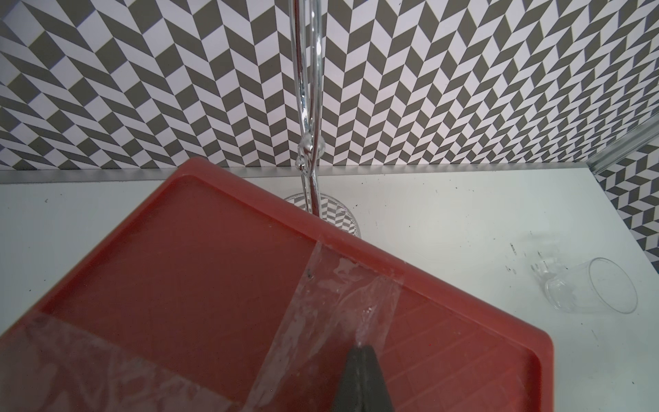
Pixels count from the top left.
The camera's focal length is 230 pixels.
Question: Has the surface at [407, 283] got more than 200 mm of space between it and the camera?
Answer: nope

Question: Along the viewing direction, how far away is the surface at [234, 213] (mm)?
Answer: It's 114 mm away.

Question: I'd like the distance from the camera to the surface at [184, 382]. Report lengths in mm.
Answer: I'd estimate 85 mm.

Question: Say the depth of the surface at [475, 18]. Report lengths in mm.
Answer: The camera is 282 mm from the surface at [475, 18].

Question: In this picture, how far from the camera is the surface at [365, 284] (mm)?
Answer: The camera is 107 mm from the surface at [365, 284].

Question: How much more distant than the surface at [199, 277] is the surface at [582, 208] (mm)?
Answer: 394 mm more distance.

